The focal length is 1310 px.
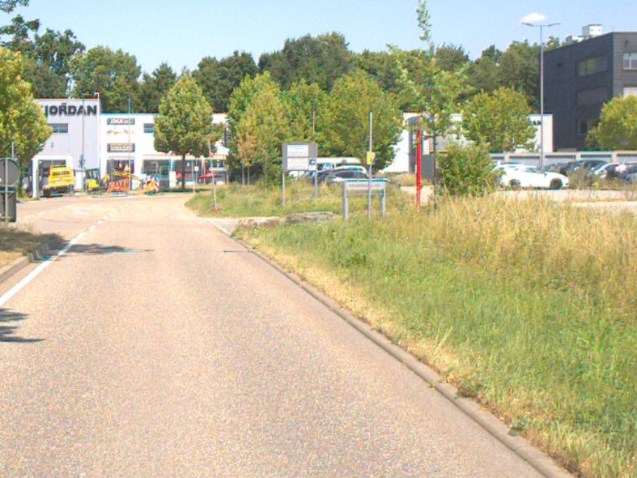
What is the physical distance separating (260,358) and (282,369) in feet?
2.07

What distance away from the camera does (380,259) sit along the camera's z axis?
18953mm

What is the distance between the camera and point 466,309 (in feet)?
40.2

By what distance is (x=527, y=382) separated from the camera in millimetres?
8598

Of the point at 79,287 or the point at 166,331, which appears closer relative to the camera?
the point at 166,331

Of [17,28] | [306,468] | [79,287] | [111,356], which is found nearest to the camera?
[306,468]

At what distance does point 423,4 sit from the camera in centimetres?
2804

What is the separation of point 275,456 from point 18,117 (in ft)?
242

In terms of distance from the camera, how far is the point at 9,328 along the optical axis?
40.4 feet

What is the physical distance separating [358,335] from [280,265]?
8.86m

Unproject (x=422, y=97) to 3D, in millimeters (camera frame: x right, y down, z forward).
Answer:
(2193, -2859, 28005)

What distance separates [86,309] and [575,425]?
779 cm

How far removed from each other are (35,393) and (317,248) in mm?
15490

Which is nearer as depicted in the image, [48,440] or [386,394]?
[48,440]

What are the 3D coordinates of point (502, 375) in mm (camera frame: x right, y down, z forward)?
(1179, 840, 8714)

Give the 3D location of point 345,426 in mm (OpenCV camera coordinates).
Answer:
(154, 1062, 7927)

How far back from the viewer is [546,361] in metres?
9.41

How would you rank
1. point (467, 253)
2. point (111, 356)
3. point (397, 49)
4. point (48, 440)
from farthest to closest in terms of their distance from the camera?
point (397, 49) → point (467, 253) → point (111, 356) → point (48, 440)

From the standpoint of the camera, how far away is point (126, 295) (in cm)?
1582

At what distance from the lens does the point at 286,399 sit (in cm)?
872

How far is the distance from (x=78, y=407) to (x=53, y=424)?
48 centimetres

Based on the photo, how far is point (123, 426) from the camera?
7.64 meters

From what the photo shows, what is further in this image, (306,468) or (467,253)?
(467,253)
